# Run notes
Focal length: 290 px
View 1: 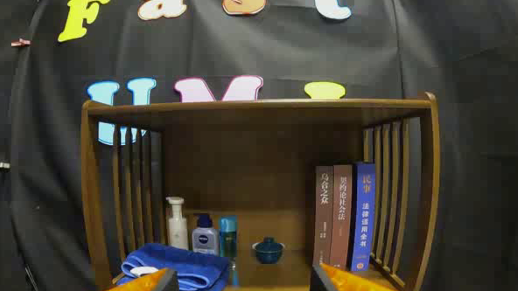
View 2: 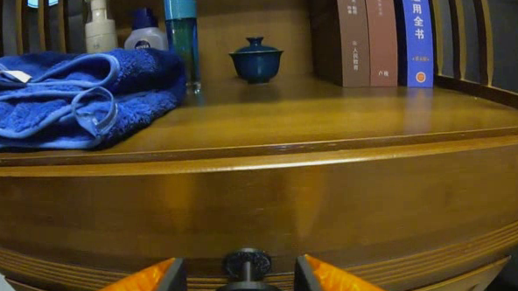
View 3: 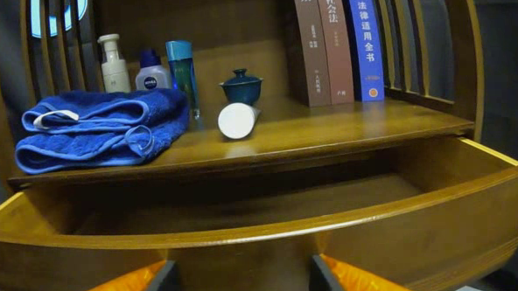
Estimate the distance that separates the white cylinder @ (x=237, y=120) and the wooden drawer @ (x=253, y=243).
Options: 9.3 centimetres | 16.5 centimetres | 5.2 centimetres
16.5 centimetres

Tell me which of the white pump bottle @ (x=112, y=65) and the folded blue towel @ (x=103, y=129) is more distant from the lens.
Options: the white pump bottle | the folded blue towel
the white pump bottle

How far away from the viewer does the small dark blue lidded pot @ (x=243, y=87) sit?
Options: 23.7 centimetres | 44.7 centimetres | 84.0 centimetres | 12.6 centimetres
44.7 centimetres

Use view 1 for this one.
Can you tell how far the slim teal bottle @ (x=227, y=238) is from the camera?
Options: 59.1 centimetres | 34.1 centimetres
59.1 centimetres

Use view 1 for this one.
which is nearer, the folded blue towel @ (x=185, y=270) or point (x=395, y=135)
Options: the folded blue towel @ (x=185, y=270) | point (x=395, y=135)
the folded blue towel @ (x=185, y=270)

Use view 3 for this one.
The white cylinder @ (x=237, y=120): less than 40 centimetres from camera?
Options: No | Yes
Yes

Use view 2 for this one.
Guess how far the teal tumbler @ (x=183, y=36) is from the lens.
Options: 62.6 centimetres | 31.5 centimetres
31.5 centimetres

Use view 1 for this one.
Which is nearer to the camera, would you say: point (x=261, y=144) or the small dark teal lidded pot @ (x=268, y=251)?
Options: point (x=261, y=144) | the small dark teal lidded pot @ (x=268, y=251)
the small dark teal lidded pot @ (x=268, y=251)

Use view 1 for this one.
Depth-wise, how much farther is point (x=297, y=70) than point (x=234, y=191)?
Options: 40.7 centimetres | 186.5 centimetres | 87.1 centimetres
40.7 centimetres

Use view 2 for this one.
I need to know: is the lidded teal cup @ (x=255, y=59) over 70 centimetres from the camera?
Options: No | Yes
No

